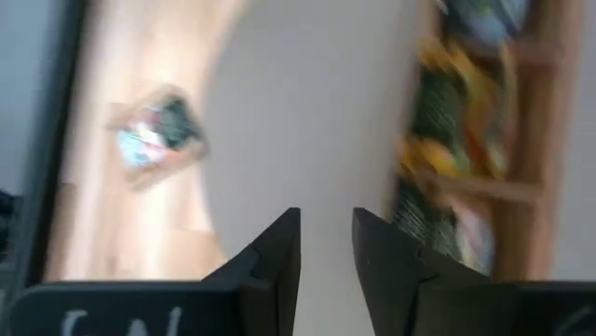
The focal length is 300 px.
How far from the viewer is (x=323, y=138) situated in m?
0.226

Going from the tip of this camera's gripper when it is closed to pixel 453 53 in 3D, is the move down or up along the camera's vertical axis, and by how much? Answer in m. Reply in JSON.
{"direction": "up", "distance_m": 0.081}

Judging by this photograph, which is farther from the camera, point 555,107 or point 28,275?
point 28,275

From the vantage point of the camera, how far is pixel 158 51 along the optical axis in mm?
264

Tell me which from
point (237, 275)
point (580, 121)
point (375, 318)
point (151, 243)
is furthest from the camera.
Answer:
point (151, 243)

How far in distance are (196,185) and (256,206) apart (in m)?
0.055

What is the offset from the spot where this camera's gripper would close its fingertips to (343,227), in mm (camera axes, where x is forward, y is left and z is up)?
(107, -21, -21)

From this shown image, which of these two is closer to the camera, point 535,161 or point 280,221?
point 280,221

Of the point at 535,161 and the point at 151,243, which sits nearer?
the point at 535,161

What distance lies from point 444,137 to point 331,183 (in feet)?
0.292

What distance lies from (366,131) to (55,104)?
277 mm

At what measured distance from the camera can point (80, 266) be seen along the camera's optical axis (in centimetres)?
26.0

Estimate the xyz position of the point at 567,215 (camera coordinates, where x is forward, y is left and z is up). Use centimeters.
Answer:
(18.8, -16.8, -2.8)

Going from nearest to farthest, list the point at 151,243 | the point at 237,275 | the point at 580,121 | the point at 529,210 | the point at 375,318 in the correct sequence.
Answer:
1. the point at 237,275
2. the point at 375,318
3. the point at 529,210
4. the point at 580,121
5. the point at 151,243

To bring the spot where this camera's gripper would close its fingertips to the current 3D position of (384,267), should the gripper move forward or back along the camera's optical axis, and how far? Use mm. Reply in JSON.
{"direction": "back", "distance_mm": 33}

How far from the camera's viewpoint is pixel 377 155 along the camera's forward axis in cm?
21.7

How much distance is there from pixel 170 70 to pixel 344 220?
19.4 cm

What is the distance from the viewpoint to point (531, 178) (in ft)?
0.517

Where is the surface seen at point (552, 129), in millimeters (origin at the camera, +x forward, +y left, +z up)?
(159, -135, 22)

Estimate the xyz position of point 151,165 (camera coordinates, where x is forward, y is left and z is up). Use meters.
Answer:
(0.254, 0.126, 0.004)

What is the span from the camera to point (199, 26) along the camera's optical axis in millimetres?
258

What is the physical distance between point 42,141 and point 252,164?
19.7 cm

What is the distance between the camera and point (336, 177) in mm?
221

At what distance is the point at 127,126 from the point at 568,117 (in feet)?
1.094

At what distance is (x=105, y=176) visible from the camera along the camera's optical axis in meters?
0.264

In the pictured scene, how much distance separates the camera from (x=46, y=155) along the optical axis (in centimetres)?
26.7

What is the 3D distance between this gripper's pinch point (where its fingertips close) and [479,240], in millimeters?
89
